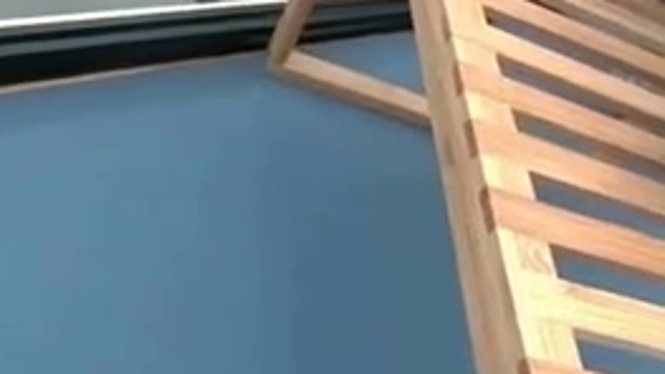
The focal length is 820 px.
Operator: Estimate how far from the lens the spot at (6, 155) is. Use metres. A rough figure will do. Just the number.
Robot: 0.38
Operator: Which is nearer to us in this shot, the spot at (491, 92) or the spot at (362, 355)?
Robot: spot at (491, 92)
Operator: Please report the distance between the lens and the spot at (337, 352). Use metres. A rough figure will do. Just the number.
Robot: 0.39
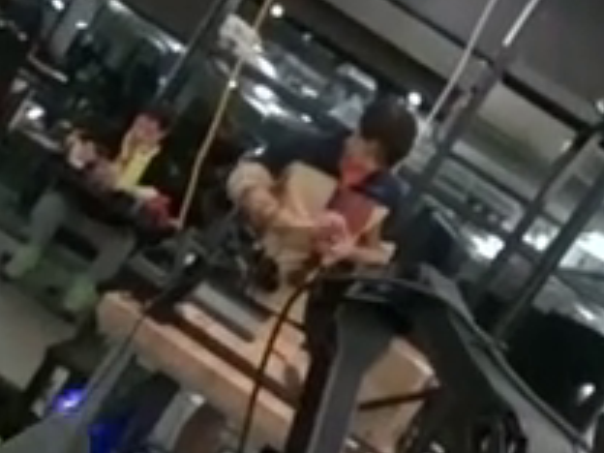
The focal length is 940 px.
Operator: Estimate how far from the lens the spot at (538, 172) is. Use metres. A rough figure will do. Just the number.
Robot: 4.79
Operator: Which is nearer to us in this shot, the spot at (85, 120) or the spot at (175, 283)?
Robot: spot at (175, 283)
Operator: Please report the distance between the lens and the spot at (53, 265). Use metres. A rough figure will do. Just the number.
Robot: 4.22
